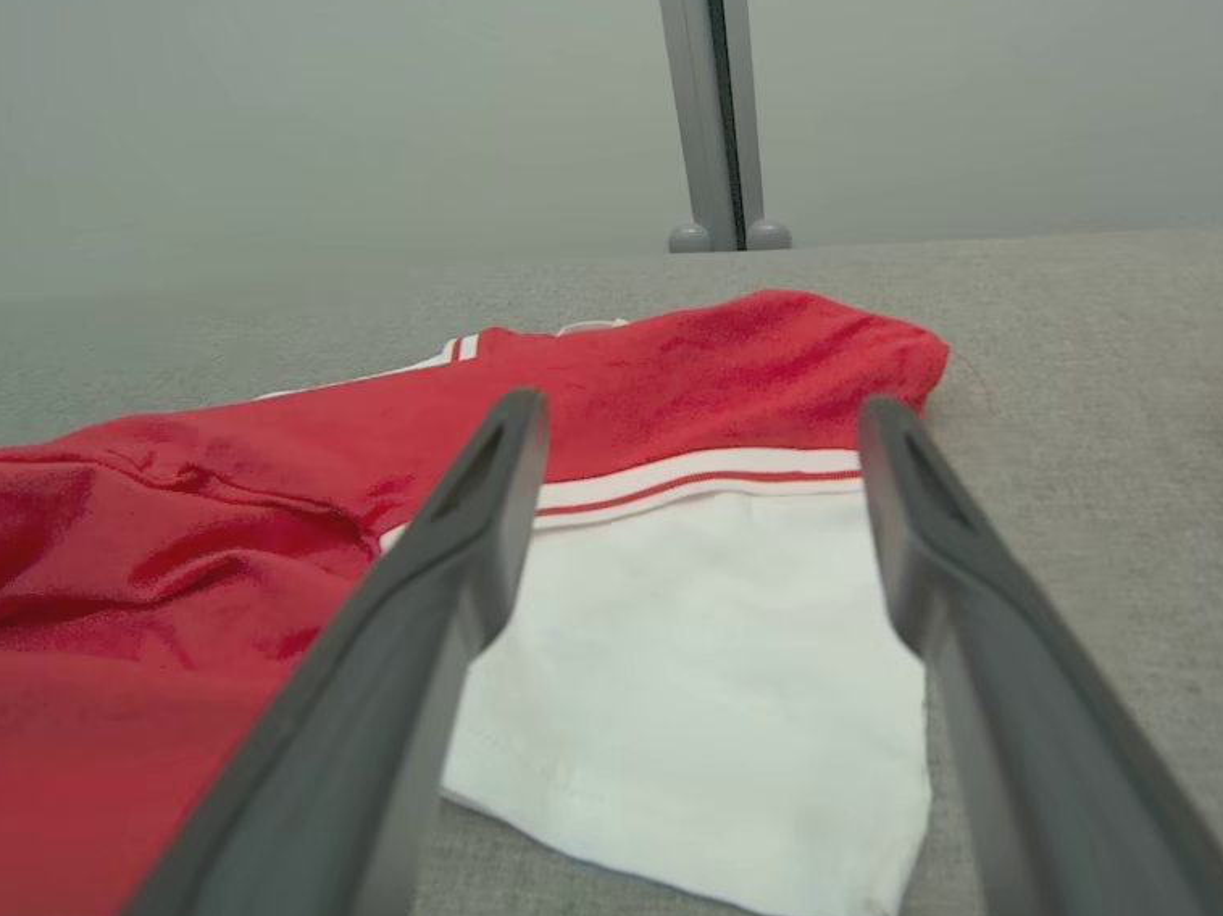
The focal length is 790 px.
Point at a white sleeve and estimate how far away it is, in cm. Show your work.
Position in the image: (715, 639)
Endpoints: (661, 883), (771, 485)
Size in the image = √((771 − 661)² + (883 − 485)²) = 413 px
Actual size ≈ 10.2 cm
Depth = focal length × actual size / size in the image = 790 × 10.2 / 413 = 19.5 cm
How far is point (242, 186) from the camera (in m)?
0.749
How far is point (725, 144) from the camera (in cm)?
66.7
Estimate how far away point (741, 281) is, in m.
0.377
